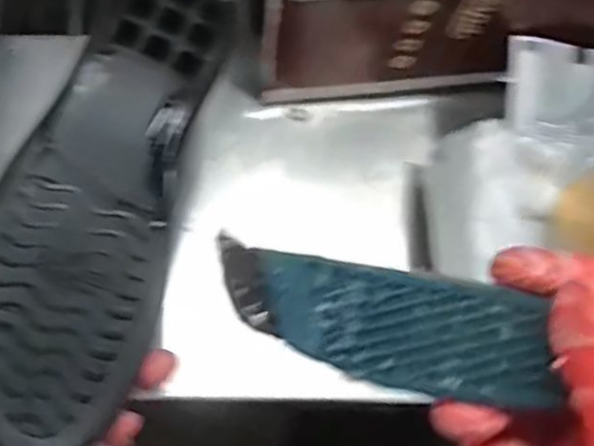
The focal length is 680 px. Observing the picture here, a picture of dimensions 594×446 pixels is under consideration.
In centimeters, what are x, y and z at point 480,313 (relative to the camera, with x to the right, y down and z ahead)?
(5.1, 2.5, 22.2)

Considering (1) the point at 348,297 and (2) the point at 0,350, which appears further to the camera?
(2) the point at 0,350

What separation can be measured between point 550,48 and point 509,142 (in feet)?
0.229

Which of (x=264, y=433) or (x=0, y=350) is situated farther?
(x=264, y=433)

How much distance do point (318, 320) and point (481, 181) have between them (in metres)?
0.209

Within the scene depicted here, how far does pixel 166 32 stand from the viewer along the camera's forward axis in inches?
12.15

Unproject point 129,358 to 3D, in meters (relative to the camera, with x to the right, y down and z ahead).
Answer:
(-0.071, 0.056, 0.282)

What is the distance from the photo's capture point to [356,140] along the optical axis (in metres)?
0.613

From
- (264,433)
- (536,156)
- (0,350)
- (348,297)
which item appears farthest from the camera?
(264,433)

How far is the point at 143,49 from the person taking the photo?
300 millimetres

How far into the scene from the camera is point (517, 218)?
16.30 inches

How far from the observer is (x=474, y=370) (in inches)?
8.64

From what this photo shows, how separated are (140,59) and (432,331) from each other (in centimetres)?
16.9

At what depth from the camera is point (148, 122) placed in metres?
0.297

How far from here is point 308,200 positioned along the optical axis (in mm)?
634

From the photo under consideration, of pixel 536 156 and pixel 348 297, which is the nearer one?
pixel 348 297

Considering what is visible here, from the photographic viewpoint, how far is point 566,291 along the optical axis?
0.690 feet

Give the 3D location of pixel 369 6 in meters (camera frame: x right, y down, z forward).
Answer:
(0.038, -0.123, 0.392)

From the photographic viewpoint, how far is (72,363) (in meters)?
0.269

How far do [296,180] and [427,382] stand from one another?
422 millimetres

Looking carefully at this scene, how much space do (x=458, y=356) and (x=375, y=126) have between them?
1.322 feet

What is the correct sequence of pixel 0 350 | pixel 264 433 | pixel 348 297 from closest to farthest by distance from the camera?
pixel 348 297, pixel 0 350, pixel 264 433

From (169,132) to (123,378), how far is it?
0.349 feet
